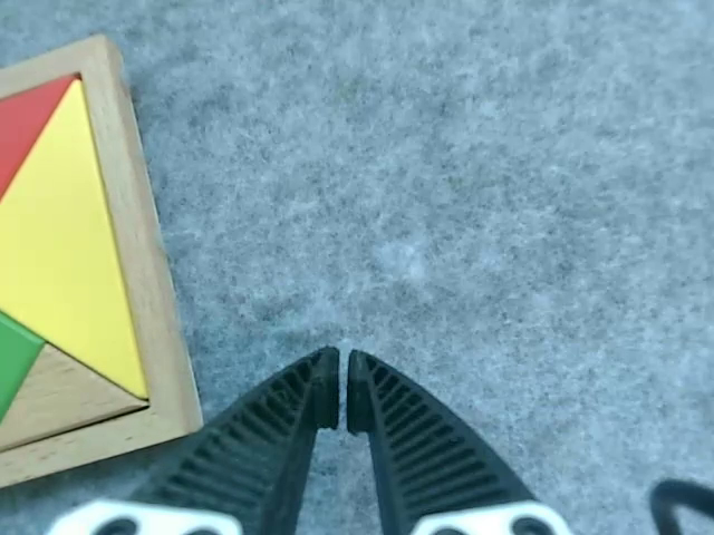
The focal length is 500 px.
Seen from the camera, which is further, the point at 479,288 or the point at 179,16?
the point at 179,16

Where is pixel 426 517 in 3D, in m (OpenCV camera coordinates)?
(0.009, 0.039, 0.079)

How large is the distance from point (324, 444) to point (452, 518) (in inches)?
2.55

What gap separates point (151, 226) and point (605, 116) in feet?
0.432

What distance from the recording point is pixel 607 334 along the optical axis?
0.436ft

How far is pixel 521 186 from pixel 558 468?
7.5 centimetres

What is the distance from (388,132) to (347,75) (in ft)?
0.072

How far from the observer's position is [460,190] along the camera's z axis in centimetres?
14.2

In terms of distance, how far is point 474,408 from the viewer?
13.4 cm

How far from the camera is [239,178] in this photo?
0.150m

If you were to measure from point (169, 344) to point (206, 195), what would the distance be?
0.148 ft

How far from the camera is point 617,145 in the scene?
13.9 cm

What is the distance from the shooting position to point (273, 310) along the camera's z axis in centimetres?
14.3

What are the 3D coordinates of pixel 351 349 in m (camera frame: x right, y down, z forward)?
(-0.005, 0.021, 0.128)

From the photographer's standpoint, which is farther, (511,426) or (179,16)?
(179,16)

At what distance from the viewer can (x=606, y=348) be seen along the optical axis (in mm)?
133

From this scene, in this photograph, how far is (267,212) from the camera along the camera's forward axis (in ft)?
0.484

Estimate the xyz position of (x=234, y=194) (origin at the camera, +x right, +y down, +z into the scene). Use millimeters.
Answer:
(-40, -22, 149)

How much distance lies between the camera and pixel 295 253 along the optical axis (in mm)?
145

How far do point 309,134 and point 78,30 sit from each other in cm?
8.6
